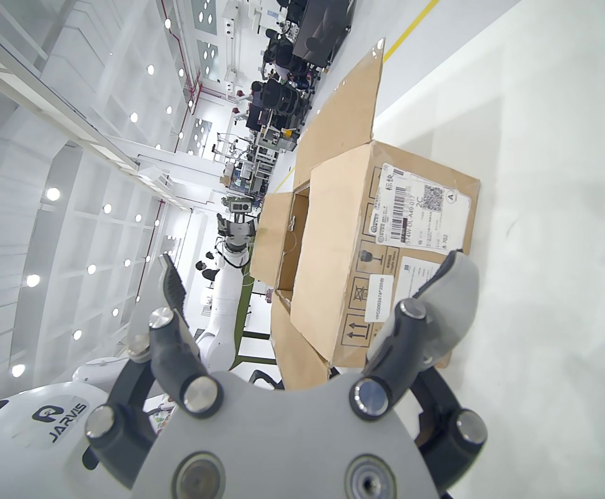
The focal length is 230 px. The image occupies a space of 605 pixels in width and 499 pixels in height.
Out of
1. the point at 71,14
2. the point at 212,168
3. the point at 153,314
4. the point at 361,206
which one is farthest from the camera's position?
the point at 212,168

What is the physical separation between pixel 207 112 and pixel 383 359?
7.881 m

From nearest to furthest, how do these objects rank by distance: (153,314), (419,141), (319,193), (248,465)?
(248,465), (153,314), (319,193), (419,141)

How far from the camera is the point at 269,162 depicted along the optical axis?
5772 millimetres

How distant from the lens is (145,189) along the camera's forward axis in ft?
20.368

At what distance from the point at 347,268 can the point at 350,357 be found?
3.63 inches

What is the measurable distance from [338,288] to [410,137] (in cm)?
34.8

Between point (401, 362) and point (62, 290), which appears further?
point (62, 290)

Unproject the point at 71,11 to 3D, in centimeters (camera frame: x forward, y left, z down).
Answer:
(297.7, 347.6, -352.6)

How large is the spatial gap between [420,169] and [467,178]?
7.1 cm

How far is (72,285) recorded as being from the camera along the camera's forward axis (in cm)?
423.8

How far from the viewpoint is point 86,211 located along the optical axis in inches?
173.10

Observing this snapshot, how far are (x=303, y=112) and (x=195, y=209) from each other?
4.459m

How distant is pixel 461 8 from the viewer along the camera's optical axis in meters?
1.118

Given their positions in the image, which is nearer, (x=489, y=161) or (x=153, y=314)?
(x=153, y=314)

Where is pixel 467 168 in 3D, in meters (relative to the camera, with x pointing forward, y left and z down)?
(0.283, -0.228, -0.089)

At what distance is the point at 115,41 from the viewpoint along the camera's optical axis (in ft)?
13.052

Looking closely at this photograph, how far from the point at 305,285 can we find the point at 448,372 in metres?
0.205

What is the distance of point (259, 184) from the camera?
605.6 centimetres

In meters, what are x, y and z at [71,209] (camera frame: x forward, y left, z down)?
(4.040, 4.208, -0.511)

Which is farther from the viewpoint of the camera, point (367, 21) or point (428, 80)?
point (367, 21)

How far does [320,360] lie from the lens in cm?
24.3

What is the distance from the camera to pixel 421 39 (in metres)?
1.420
